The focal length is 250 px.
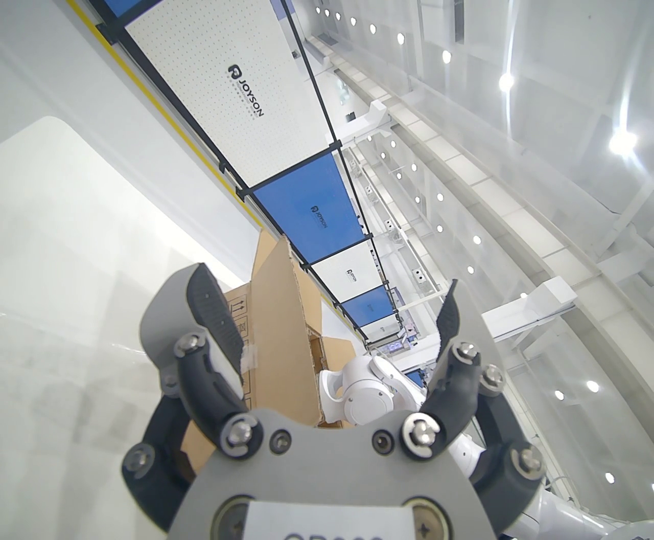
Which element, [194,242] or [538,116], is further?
[538,116]

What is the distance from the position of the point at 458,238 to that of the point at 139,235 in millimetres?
10154

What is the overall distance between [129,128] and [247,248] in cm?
117.0

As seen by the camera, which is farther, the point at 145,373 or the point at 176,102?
the point at 176,102

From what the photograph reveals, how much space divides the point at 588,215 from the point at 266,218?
855.4 cm

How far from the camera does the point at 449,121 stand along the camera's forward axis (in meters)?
9.27

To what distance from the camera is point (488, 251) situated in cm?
828.0

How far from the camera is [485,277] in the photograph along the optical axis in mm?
8895

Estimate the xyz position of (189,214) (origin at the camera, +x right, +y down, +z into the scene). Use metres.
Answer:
(-0.971, -0.377, 1.623)

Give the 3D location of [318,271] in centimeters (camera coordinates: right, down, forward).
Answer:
(-21.5, 1.7, 376.3)

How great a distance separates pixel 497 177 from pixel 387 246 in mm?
4465

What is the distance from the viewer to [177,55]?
1589mm

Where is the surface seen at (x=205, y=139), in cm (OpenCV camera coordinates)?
(-109.7, -112.1, 203.5)

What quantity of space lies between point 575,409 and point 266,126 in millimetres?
10355

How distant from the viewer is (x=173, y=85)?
170.5cm

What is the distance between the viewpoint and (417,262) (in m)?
9.89

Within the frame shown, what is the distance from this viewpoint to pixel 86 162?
0.37 meters

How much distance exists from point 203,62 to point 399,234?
360.45 inches

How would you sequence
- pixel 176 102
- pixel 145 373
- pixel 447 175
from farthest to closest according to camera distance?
1. pixel 447 175
2. pixel 176 102
3. pixel 145 373

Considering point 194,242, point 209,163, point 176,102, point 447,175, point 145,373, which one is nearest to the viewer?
point 145,373

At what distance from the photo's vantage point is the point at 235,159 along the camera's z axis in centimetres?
222.8

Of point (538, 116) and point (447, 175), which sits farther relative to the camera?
point (447, 175)

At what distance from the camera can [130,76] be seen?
1.50 m
